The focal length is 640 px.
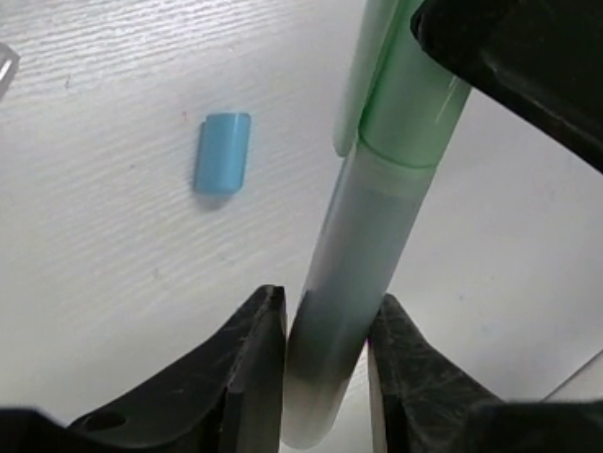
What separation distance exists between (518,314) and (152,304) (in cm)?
24.3

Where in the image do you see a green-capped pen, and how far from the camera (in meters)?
[389,108], 0.097 meters

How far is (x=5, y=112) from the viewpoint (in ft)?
0.960

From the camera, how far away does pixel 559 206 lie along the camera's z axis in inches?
17.42

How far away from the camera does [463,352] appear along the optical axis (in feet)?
1.304

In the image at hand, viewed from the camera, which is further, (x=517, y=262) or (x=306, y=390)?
(x=517, y=262)

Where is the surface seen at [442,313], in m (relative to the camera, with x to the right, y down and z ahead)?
(0.087, 0.054, 0.391)

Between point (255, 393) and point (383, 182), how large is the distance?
39 mm

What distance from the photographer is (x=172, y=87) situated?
32.6 centimetres

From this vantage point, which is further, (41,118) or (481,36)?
(41,118)

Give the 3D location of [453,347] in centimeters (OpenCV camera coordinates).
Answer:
(9.5, 7.6, 39.4)

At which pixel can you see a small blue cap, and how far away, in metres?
[221, 151], 0.320 metres

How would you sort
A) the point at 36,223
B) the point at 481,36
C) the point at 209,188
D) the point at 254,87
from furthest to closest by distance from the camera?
the point at 254,87 → the point at 209,188 → the point at 36,223 → the point at 481,36

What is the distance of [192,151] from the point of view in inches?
12.93

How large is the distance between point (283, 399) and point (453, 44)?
87mm

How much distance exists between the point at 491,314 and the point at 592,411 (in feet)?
1.292

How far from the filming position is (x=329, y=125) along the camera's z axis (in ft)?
1.194

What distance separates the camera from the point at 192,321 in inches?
12.72

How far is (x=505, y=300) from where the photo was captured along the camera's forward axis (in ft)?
1.363
